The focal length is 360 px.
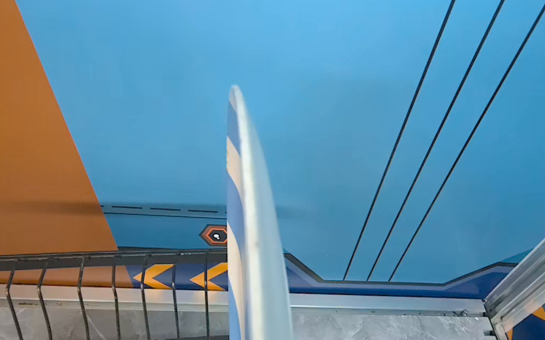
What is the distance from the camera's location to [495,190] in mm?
415

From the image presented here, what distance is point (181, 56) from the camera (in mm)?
317

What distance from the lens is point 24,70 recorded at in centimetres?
32.6

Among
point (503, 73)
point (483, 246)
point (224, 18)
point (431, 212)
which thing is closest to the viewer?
point (224, 18)

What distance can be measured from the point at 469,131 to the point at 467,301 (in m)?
0.327

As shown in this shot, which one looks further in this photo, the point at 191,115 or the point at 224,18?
the point at 191,115

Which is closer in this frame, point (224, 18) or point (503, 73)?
point (224, 18)

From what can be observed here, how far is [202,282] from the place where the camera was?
0.536 meters

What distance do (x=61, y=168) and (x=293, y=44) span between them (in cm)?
27.1

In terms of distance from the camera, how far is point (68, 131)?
36.6 cm

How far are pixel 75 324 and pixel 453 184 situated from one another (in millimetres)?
514

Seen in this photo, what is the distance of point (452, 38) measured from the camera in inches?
11.92

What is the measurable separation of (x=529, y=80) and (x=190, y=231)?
39.1 centimetres

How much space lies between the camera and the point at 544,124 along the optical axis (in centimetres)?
35.5

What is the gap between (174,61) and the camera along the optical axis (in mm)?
319

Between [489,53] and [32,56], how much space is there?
14.78 inches

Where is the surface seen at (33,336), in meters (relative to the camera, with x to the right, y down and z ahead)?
(-0.314, 0.208, 0.471)

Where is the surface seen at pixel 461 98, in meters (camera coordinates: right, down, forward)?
(0.174, -0.060, 0.338)

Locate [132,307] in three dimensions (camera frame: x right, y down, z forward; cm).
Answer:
(-20.0, 18.6, 51.1)

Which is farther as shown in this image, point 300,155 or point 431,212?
point 431,212

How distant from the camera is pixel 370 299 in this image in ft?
1.772

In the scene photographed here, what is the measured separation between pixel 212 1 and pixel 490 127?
27.8cm

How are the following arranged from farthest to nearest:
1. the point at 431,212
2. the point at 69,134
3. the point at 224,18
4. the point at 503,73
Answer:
the point at 431,212 > the point at 69,134 > the point at 503,73 > the point at 224,18
